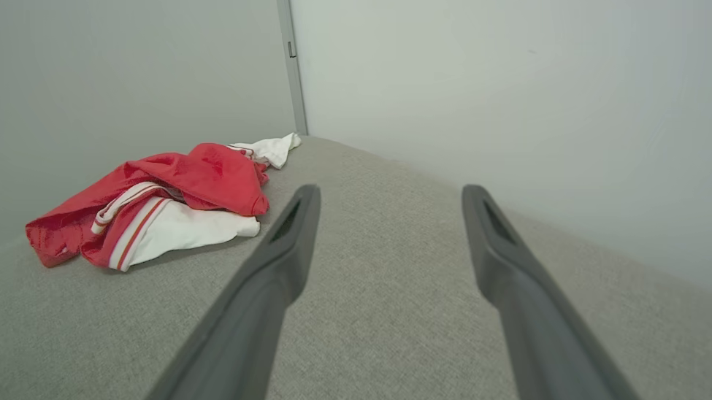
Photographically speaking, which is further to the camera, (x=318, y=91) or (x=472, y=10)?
(x=318, y=91)

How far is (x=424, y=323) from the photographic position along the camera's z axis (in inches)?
10.88

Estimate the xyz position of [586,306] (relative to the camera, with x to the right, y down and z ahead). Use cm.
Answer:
(19.1, 8.8, 28.5)

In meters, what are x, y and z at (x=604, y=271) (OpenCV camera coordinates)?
(0.237, 0.069, 0.325)

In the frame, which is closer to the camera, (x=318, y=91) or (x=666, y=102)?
(x=666, y=102)

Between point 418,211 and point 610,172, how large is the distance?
11.00 inches

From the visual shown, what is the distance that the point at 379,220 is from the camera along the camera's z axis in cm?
39.7

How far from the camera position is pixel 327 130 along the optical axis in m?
0.881

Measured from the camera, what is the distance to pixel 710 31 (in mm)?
324

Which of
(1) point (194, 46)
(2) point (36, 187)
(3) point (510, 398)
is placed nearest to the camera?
(3) point (510, 398)

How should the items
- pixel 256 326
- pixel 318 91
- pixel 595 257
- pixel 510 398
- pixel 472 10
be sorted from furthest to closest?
pixel 318 91 > pixel 472 10 > pixel 595 257 > pixel 510 398 > pixel 256 326

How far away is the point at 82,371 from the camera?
0.274 metres

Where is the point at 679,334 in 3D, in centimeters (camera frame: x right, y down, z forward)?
(25.4, 10.7, 26.0)

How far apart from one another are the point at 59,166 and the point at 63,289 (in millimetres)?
391

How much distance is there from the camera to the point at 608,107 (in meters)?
0.424

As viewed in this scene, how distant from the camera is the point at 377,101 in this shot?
720 millimetres

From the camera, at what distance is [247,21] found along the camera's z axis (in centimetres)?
73.3

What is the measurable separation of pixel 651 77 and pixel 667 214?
17.7 cm

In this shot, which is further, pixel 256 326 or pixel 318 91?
pixel 318 91

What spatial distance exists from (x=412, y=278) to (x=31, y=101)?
64.7 centimetres

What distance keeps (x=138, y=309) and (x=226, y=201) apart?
124 mm

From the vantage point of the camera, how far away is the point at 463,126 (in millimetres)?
594
